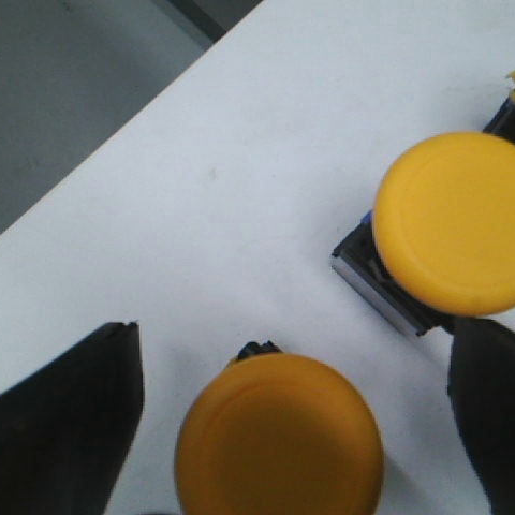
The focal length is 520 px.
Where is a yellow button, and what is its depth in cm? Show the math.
Position in the image: (280, 438)
Opposite edges: (180, 428), (377, 428)
Span in pixels = 377 - 180 = 197 px
True span: about 3.6 cm
Depth = focal length * true span / span in pixels = 520 * 3.6 / 197 = 9.5 cm
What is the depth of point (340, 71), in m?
0.196
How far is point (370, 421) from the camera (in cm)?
9.9
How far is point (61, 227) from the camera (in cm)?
18.1
